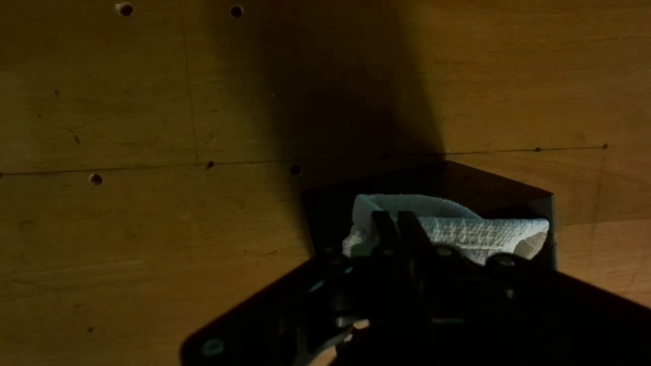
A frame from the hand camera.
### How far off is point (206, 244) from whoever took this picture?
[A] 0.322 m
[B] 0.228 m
[A]

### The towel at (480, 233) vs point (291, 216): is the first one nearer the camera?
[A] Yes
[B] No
[A]

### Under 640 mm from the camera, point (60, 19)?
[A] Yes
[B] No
[A]

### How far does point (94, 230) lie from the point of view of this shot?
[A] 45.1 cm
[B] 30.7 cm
[B]

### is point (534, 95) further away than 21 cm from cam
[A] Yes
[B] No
[A]

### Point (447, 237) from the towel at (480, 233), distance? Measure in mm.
18 mm

